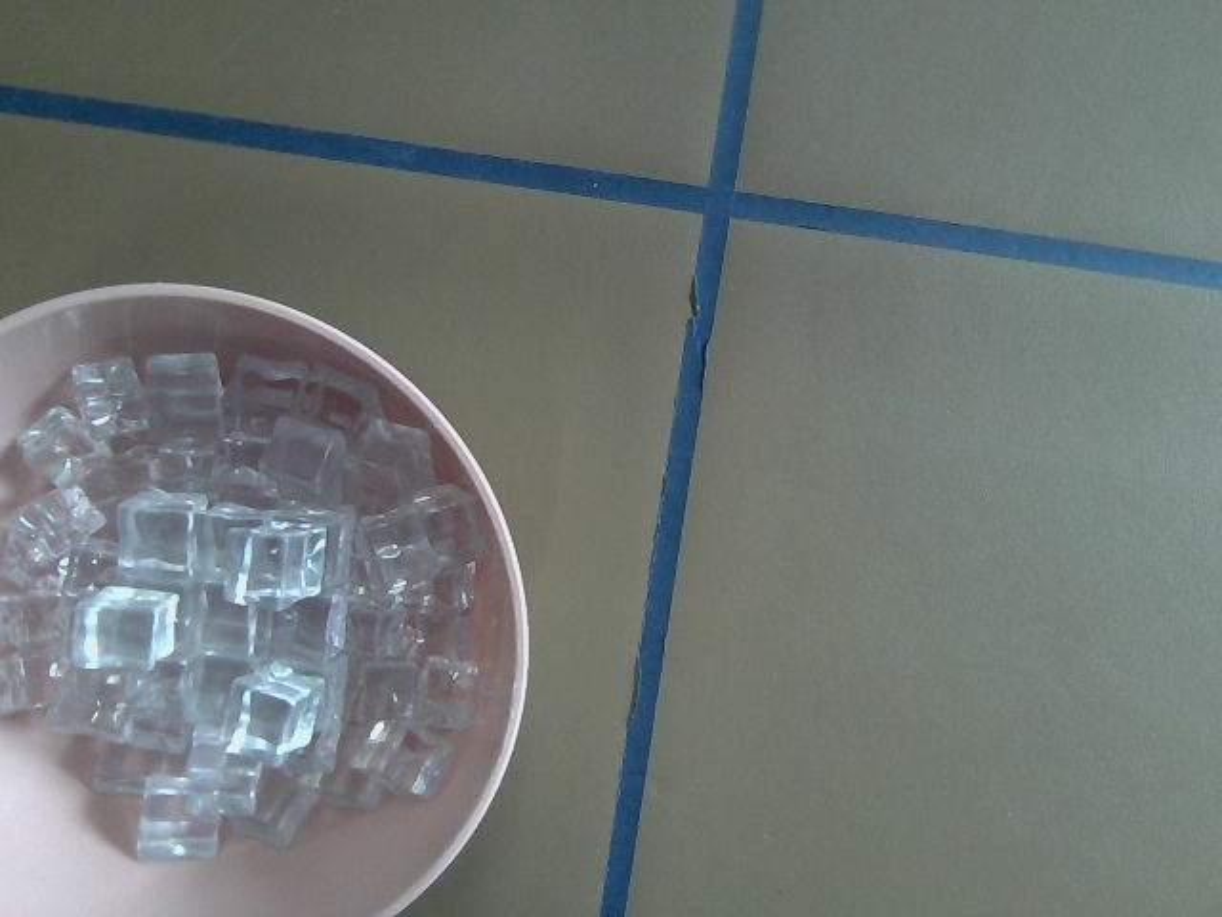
In this image, is the ice near x=125, y=625 narrower than 8 cm?

Yes.

I'm wondering how far the pink bowl near x=354, y=864 is from the ice near x=125, y=625. Reply in plain English.

A straight line from the ice near x=125, y=625 to the pink bowl near x=354, y=864 would be 10.8 cm long.

